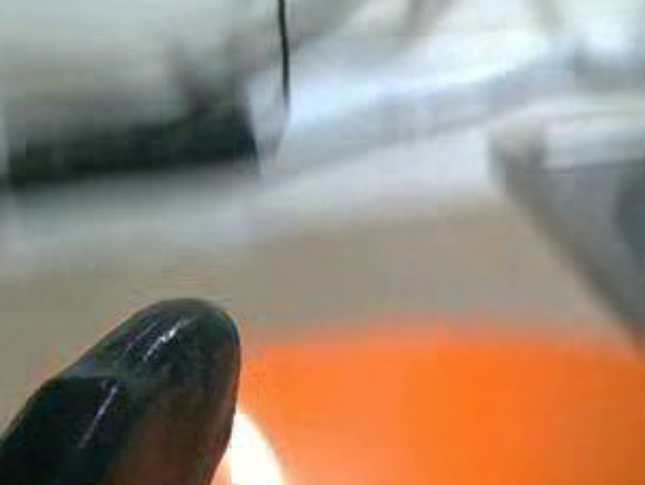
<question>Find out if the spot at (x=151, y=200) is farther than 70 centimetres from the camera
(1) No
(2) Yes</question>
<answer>1</answer>
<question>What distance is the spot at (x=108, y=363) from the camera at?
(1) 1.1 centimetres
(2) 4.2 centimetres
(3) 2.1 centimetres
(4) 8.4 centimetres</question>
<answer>4</answer>
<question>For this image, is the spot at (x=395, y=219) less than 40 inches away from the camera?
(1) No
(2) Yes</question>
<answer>2</answer>
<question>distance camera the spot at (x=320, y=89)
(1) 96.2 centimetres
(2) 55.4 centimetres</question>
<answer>2</answer>
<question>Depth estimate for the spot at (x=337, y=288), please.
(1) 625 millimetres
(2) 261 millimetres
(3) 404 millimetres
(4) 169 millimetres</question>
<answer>3</answer>
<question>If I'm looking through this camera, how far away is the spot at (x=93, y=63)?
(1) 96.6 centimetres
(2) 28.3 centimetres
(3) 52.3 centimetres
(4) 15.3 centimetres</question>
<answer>3</answer>
